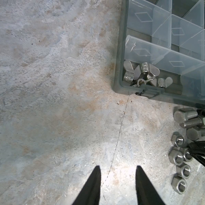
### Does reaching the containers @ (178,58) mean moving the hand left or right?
Right

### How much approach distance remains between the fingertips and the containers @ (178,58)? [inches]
5.7 in

